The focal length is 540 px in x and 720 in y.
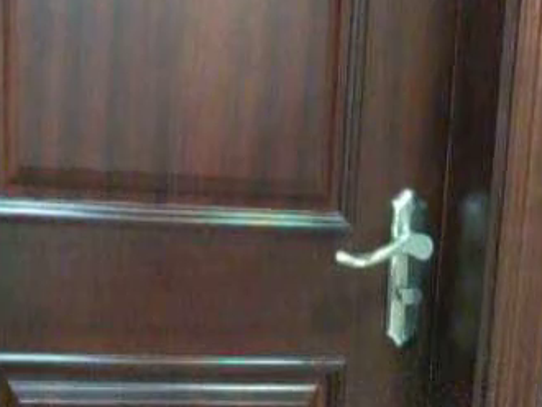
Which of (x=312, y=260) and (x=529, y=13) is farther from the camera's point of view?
(x=312, y=260)

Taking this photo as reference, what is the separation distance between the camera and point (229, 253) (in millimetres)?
632

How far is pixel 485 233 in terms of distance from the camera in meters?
0.593

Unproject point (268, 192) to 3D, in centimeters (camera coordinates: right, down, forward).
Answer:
(-0.4, -0.9, 63.9)

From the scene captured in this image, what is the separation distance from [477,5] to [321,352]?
0.346 metres

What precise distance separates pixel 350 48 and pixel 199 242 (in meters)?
0.245

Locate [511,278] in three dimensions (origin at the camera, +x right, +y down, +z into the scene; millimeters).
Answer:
(250, 60, 577)

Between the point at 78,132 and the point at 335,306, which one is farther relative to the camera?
the point at 335,306

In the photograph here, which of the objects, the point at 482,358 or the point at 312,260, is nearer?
the point at 482,358

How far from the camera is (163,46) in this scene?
0.606 m

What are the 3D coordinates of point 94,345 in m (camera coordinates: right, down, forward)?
(-0.208, 0.126, 0.608)

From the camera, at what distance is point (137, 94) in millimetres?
604

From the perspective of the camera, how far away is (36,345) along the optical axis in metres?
0.595

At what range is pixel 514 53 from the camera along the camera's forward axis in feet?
1.880

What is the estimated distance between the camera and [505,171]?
57.7cm

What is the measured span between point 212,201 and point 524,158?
33.3cm

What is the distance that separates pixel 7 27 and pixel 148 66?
155mm

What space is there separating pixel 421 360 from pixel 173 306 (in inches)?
12.35

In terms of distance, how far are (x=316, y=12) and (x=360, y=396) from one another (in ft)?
1.166

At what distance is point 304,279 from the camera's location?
25.66 inches

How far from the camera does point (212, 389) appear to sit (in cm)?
64.0
